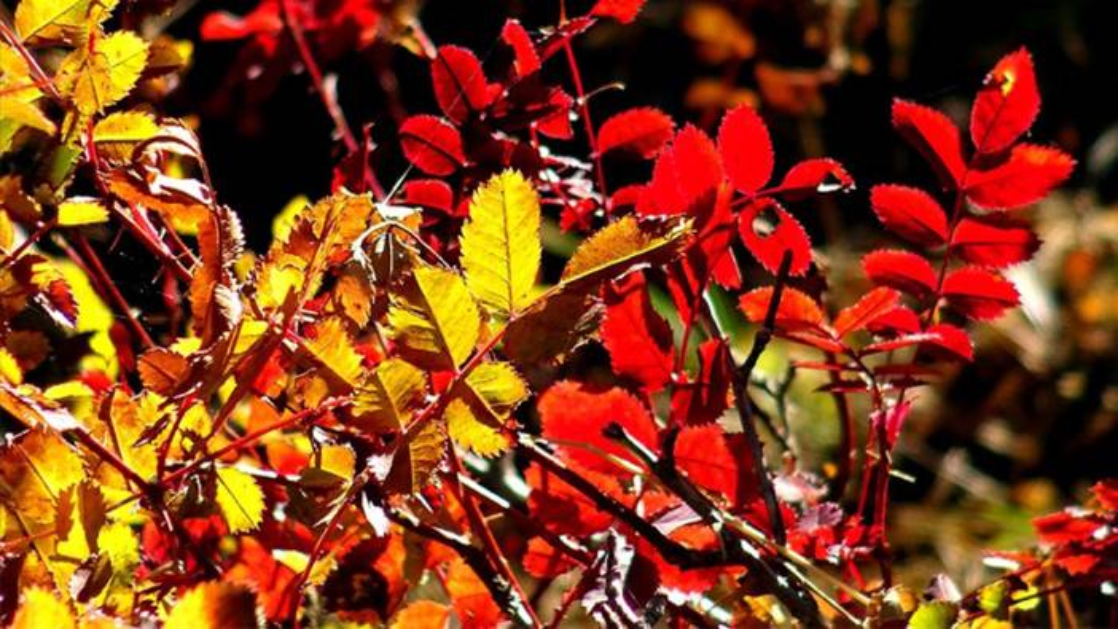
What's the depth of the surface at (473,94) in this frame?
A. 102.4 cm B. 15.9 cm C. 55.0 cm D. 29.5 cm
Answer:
C
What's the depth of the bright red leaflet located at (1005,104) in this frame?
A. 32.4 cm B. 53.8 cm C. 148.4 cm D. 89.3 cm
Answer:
B
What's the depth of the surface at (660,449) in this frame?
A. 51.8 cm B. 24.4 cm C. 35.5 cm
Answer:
A
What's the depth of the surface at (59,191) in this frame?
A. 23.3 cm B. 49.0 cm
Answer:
B
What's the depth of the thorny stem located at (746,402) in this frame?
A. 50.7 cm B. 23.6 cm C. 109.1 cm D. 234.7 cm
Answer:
A
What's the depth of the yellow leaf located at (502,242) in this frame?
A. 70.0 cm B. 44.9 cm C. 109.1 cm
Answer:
B
